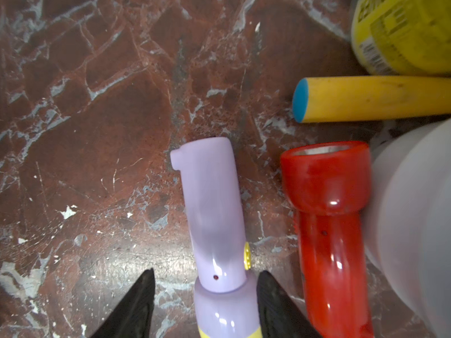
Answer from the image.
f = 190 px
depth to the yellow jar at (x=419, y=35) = 3.7 inches
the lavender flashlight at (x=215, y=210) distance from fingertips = 1.4 inches
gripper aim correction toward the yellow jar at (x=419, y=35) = right by 4.2 inches, up by 4.0 inches
